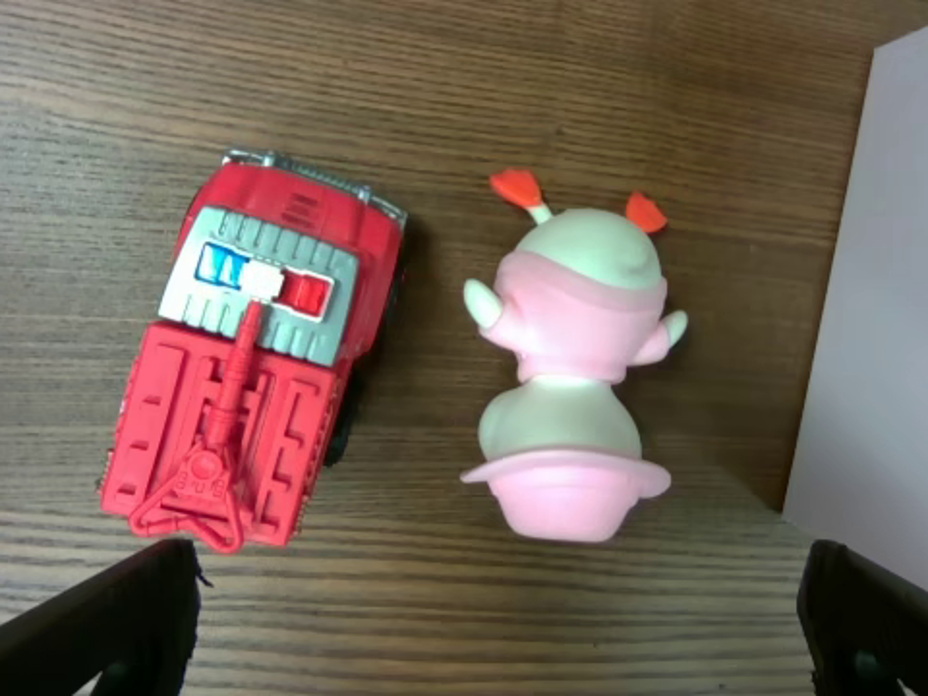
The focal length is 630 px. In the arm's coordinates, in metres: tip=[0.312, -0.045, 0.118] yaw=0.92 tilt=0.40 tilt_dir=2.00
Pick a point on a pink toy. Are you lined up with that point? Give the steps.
Pink toy: pixel (569, 310)
Going straight down, the gripper lands at: (429, 406)
Gap right in the image: about 0.039 m
Gap up in the image: about 0.037 m
Image right, in the arm's axes = (cos(yaw), sin(yaw)) = (cos(0.92), sin(0.92)) = (0.606, 0.796)
Image up, in the arm's axes = (-sin(yaw), cos(yaw)) = (-0.796, 0.606)
Move = gap right * image right + gap up * image up = 0.039 * (0.606, 0.796) + 0.037 * (-0.796, 0.606) = (-0.006, 0.053) m
Target = tip + move = (0.312, -0.045) + (-0.006, 0.053) = (0.306, 0.008) m
Length of the move = sqrt((-0.006)^2 + 0.053^2) = 0.053 m
Lined up (within 0.02 m)? 0.053 >= 0.02, so no
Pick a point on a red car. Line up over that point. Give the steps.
Red car: pixel (234, 424)
Going straight down, the gripper lands at: (429, 406)
Gap right in the image: about -0.050 m
Gap up in the image: about 0.011 m (measured in the arm's xy plane; from this camera angle, the point appears below the landing spot)
Image right, in the arm's axes = (cos(yaw), sin(yaw)) = (cos(0.92), sin(0.92)) = (0.606, 0.796)
Image up, in the arm's axes = (-sin(yaw), cos(yaw)) = (-0.796, 0.606)
Move = gap right * image right + gap up * image up = -0.050 * (0.606, 0.796) + 0.011 * (-0.796, 0.606) = (-0.039, -0.033) m
Target = tip + move = (0.312, -0.045) + (-0.039, -0.033) = (0.273, -0.078) m
Length of the move = sqrt((-0.039)^2 + (-0.033)^2) = 0.051 m
Lined up before moving (within 0.02 m)? 0.051 >= 0.02, so no
